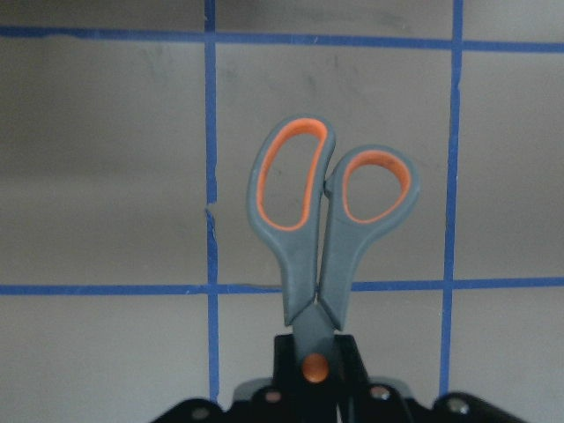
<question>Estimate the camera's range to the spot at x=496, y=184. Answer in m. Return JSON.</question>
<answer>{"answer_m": 0.411}</answer>
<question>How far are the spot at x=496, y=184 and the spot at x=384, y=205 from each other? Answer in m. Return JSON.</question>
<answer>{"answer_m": 0.116}</answer>
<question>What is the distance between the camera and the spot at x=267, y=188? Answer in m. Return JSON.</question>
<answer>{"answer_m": 0.398}</answer>
